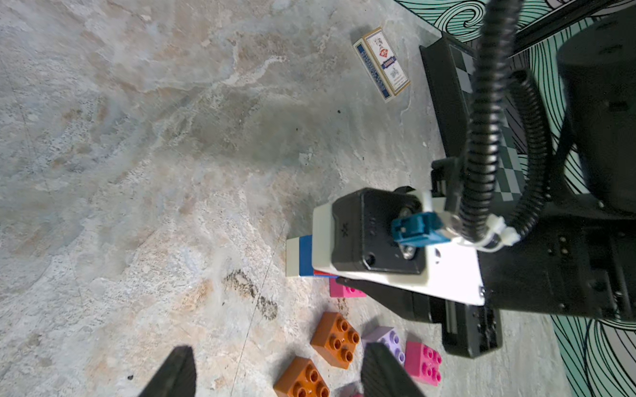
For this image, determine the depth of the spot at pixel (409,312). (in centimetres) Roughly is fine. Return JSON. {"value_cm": 22}
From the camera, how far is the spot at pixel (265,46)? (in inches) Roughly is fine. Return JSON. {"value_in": 13}
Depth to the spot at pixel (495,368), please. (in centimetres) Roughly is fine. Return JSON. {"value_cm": 51}
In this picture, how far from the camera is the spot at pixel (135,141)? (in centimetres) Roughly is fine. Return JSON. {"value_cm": 23}
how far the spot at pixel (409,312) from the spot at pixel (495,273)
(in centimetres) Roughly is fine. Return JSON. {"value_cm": 6}
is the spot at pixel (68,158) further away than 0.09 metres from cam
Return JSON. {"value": true}
